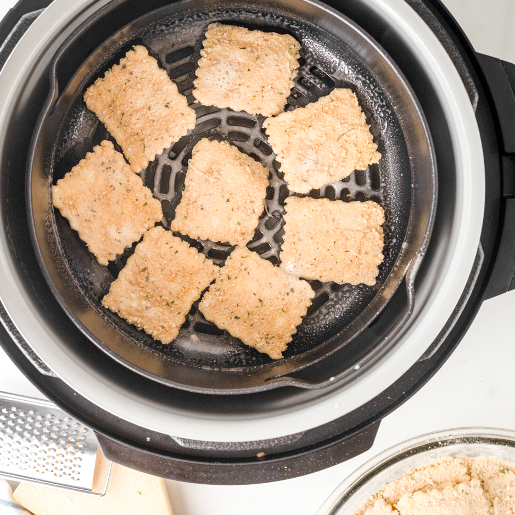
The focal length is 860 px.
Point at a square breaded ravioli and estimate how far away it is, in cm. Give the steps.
Pixel: (140, 107)
Endpoints: (118, 63), (163, 151)
Size in the image = sqrt((163 - 118)^2 + (151 - 63)^2) = 99 px
Physical size ≈ 5.5 cm
Depth = focal length * physical size / size in the image = 860 * 5.5 / 99 = 47.8 cm
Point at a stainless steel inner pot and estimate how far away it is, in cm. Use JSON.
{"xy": [287, 387], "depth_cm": 45.5}
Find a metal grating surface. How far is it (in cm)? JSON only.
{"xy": [32, 442], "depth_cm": 53.3}
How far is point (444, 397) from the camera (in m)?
0.530
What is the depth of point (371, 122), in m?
0.487
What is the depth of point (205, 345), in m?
0.499
